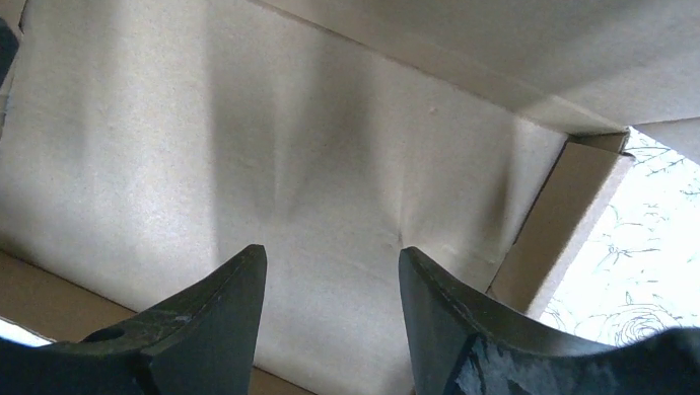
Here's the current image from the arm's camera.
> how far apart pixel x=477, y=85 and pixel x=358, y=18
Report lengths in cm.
4.2 centimetres
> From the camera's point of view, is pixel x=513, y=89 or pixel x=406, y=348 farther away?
pixel x=406, y=348
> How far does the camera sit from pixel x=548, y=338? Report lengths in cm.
7.2 centimetres
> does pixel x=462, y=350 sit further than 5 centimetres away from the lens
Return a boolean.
true
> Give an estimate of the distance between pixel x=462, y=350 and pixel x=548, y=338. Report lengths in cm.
1.4 centimetres
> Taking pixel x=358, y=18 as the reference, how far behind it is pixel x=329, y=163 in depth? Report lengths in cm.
2.9 centimetres
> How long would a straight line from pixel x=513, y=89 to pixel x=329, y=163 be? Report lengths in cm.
6.5 centimetres
